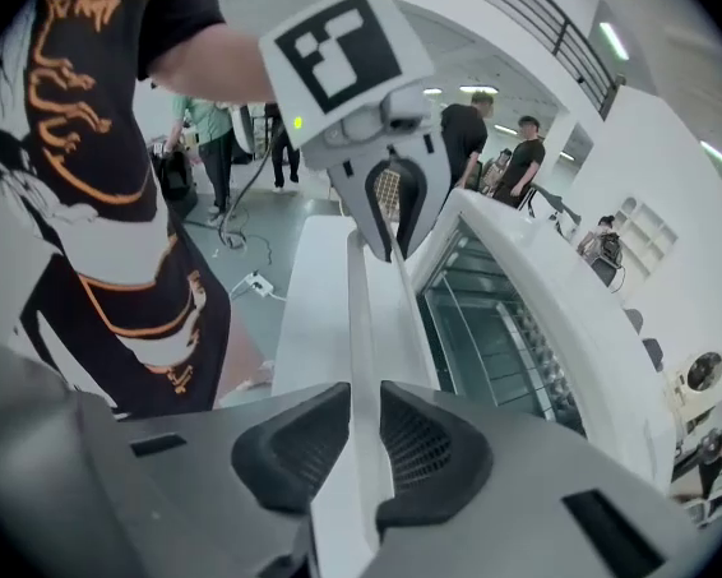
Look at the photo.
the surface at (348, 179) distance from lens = 14 cm
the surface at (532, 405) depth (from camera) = 25 cm
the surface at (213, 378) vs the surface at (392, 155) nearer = the surface at (392, 155)
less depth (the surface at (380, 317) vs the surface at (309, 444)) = the surface at (309, 444)
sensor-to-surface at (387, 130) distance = 11 cm
